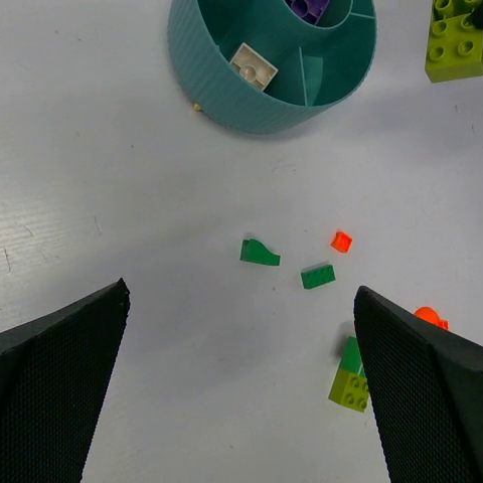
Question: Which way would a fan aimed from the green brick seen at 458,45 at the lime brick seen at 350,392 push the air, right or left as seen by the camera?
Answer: left

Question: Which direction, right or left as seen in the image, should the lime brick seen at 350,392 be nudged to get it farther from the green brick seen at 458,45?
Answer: left

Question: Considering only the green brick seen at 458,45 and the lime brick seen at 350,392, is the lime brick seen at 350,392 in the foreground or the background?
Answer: the background

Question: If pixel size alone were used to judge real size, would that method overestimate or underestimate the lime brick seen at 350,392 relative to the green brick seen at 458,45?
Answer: underestimate

